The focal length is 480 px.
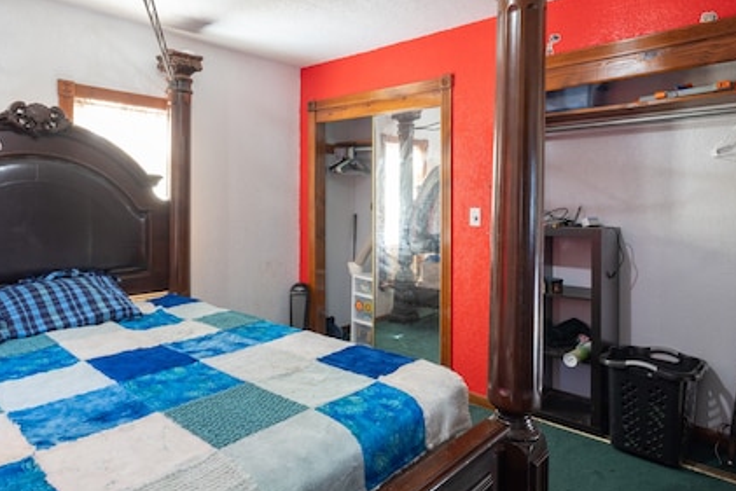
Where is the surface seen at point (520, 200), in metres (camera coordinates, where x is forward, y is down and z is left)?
(1.45, -0.14, -0.44)

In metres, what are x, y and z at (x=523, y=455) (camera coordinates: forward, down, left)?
(1.51, 0.63, -0.46)

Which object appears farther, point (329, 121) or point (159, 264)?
point (329, 121)

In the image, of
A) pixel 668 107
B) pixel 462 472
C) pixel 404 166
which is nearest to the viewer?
pixel 462 472

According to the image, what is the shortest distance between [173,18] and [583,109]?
2599 mm

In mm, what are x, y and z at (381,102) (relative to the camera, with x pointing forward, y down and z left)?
(3675, -1106, -92)

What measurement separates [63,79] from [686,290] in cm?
396

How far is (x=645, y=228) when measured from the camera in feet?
10.3

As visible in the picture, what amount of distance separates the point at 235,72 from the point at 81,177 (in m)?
1.57

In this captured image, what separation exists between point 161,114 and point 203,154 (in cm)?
41

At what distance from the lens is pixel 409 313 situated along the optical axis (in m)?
4.04

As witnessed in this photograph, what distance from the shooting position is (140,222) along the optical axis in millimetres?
2954

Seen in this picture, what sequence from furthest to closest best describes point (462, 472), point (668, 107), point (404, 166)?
1. point (404, 166)
2. point (668, 107)
3. point (462, 472)

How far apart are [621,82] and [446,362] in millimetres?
2052

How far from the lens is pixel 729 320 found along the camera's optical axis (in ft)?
9.52

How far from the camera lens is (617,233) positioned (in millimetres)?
3188

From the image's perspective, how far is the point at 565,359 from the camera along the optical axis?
306cm

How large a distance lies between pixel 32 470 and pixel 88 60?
2.70 metres

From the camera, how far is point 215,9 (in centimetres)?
287

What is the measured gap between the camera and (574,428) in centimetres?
301

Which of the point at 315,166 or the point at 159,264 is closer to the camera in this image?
the point at 159,264

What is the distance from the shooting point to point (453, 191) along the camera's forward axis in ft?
10.9
